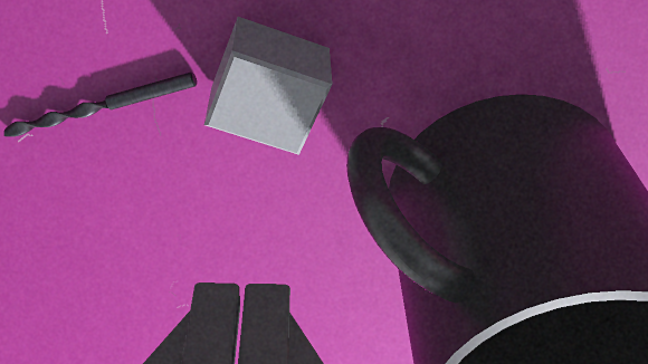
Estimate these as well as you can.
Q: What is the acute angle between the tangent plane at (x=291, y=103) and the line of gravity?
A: roughly 90 deg
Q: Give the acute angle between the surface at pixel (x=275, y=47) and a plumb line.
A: roughly 0 deg
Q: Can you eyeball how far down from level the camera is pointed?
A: roughly 52 deg
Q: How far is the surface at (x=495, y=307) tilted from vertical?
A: roughly 0 deg
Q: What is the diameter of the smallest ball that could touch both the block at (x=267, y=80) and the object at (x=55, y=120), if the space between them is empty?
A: roughly 5 mm
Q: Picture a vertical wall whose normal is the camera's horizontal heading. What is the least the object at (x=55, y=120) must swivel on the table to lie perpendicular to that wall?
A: roughly 76 deg
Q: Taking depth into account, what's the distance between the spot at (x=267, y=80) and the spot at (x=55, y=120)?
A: roughly 82 mm
